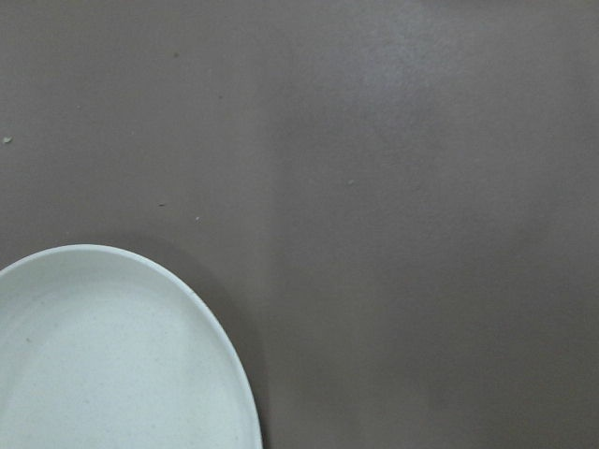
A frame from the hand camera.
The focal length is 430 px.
> distance pixel (332, 351) and pixel (189, 430)
I need it in centimeters. Leave out the unit.
8.4
> Please tell me the depth of pixel (228, 295) as seen from the camera. I need it in centimeters. Leave out the unit.
23.2
> In this image, which is closer: pixel (71, 161) or pixel (189, 430)?
pixel (189, 430)
> Tell me the distance between pixel (228, 295) and pixel (9, 259). I need it in centimeters. Leave out the unit.
15.1
> How far is pixel (332, 351) from me, looking through this camera (centimeters)? Leave out the unit.
21.4
